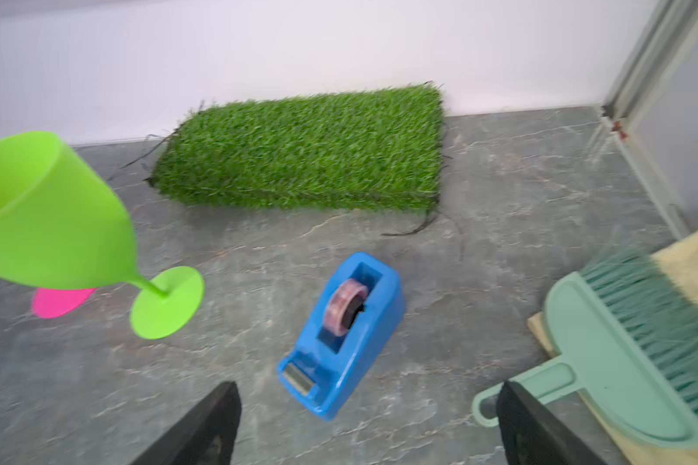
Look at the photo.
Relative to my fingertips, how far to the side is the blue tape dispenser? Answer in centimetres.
Left 0.6 centimeters.

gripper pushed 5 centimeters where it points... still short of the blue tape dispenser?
Yep.

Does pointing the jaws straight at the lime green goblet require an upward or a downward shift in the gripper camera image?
Up.

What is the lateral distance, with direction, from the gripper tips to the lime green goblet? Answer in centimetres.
Left 19.1 centimeters.

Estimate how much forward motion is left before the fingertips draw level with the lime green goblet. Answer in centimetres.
Roughly 9.0 centimeters.

